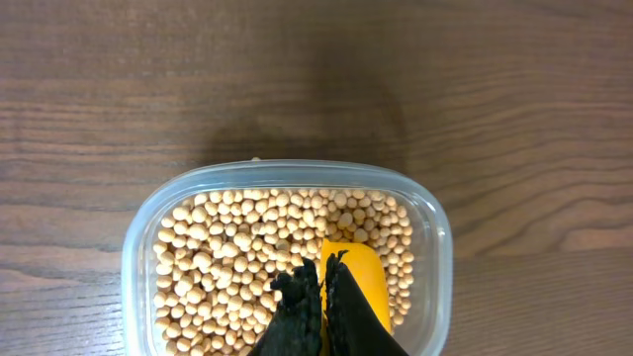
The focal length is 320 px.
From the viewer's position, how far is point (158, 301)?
0.500 ft

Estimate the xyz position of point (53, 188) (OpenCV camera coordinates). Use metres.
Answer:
(-0.161, 0.008, 0.197)

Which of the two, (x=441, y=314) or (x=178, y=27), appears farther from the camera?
(x=178, y=27)

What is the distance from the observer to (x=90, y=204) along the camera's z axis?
0.201m

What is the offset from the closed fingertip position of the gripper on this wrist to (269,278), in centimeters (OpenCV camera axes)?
(-2.3, 2.0, 7.8)

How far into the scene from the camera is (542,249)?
10.38 inches

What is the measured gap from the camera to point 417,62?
0.235 meters

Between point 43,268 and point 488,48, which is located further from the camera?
point 488,48

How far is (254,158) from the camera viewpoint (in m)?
0.215

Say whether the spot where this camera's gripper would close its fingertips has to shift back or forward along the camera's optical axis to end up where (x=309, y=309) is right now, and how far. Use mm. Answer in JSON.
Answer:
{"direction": "back", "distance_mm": 22}

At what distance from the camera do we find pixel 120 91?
201 millimetres

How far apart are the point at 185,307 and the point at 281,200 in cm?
7.2

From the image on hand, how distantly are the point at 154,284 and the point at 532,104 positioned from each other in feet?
0.958

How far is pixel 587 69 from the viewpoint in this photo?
0.262m

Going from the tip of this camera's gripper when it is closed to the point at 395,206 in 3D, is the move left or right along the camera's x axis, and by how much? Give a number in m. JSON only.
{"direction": "right", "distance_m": 0.047}

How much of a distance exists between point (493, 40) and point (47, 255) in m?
0.345

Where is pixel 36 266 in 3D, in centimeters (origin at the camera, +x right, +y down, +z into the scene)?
(-17.3, 5.6, 19.8)

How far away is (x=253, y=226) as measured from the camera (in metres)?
0.169

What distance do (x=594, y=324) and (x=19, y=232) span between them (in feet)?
1.457

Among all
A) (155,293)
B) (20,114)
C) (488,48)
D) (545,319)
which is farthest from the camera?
(545,319)

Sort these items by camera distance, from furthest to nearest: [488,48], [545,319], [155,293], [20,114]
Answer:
[545,319] → [488,48] → [20,114] → [155,293]

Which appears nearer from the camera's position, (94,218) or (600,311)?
(94,218)

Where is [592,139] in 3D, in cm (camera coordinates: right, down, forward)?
(23.4, -3.0, 26.7)

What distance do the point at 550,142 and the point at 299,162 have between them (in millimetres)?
225

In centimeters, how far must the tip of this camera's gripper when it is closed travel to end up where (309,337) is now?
3.1

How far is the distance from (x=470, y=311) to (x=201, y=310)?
209 mm

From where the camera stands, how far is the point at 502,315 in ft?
0.855
